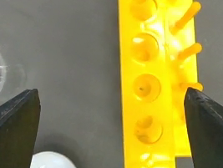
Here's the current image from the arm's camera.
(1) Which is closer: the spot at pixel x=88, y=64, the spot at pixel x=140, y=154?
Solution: The spot at pixel x=140, y=154
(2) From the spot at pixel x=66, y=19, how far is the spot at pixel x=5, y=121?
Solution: 0.257 m
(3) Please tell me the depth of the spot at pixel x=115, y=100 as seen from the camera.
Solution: 0.346 m
